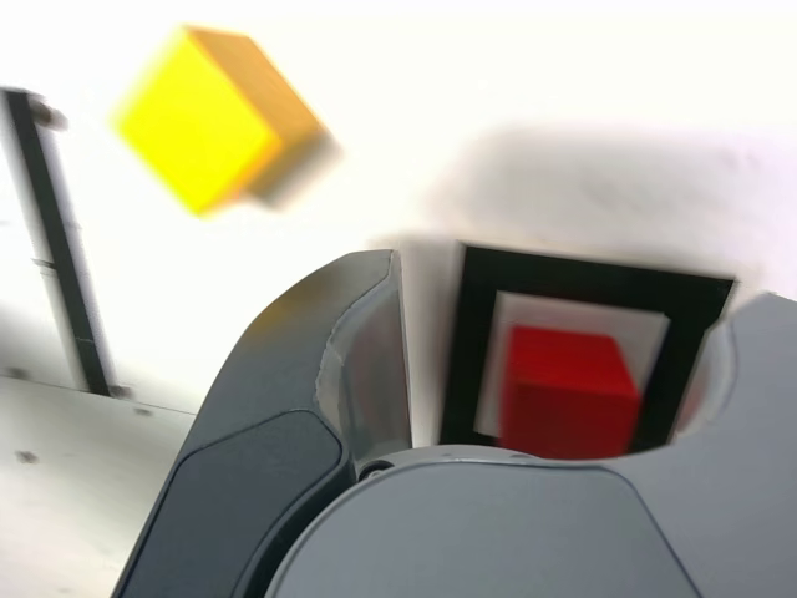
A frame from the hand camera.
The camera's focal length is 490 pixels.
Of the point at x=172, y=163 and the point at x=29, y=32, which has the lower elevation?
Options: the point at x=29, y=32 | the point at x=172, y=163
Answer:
the point at x=29, y=32
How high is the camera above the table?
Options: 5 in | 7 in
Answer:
7 in
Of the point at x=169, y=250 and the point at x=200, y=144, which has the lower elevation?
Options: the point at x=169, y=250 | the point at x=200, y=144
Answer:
the point at x=169, y=250
